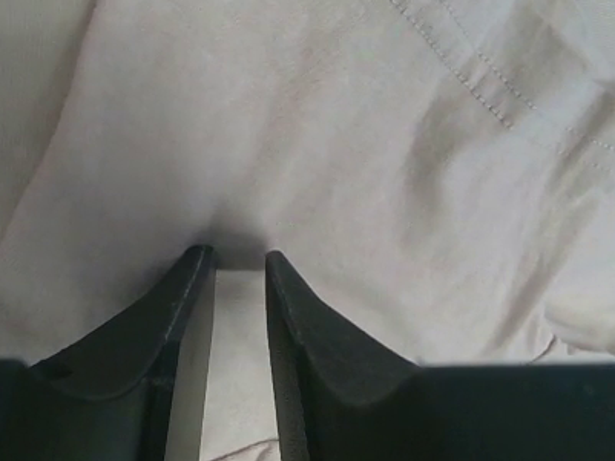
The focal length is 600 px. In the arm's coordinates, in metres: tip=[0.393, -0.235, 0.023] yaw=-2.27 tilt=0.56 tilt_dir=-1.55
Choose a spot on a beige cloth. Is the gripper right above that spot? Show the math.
Beige cloth: pixel (345, 68)
Spot straight below the gripper: (228, 255)
Offset right in the image ≈ 0.029 m
Offset up in the image ≈ 0.045 m
Image right, in the arm's axes = (cos(yaw), sin(yaw)) = (cos(-2.27), sin(-2.27)) = (-0.644, -0.765)
Image up, in the arm's axes = (-sin(yaw), cos(yaw)) = (0.765, -0.644)
Move = offset right × image right + offset up × image up = 0.029 × (-0.644, -0.765) + 0.045 × (0.765, -0.644) = (0.016, -0.051) m
New position = tip + move = (0.393, -0.235) + (0.016, -0.051) = (0.409, -0.286) m
Length of the move = √(0.016² + (-0.051)²) = 0.053 m
Lined up (within 0.02 m)? 0.053 ≥ 0.02, so no
